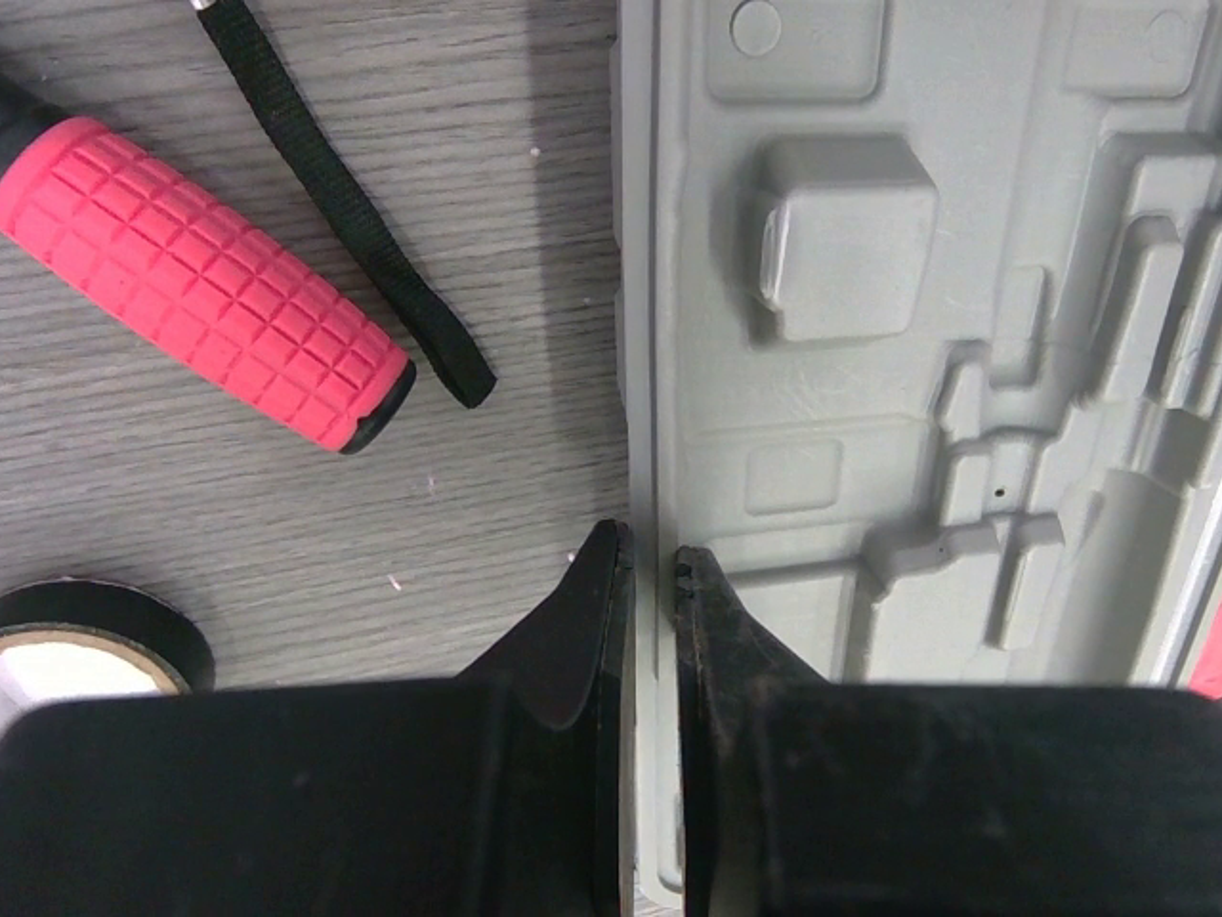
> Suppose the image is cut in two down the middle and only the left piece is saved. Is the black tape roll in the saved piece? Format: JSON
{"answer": "yes"}
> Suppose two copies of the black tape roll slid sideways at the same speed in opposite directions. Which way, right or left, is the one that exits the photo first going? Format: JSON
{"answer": "left"}
